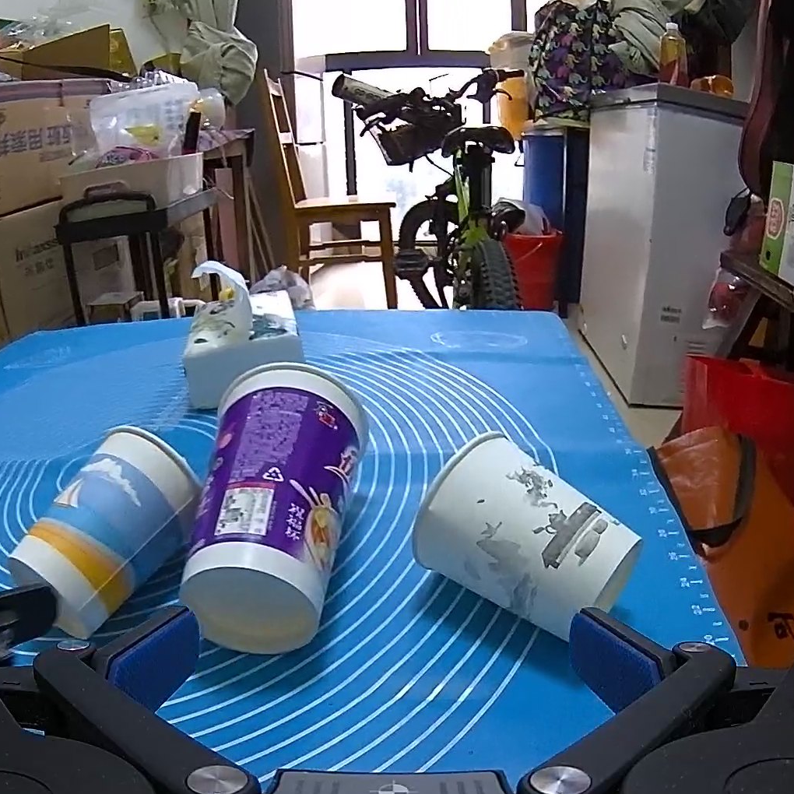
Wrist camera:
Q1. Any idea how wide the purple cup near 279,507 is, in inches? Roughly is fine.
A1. It's about 2 inches across.

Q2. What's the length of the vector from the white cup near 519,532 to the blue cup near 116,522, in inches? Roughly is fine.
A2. I'd say 7 inches.

